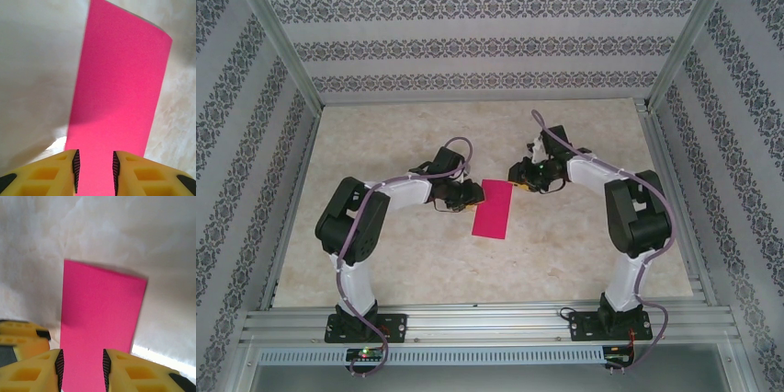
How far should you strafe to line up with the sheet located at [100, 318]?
right 1.8 cm
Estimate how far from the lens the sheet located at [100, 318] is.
15.9 cm
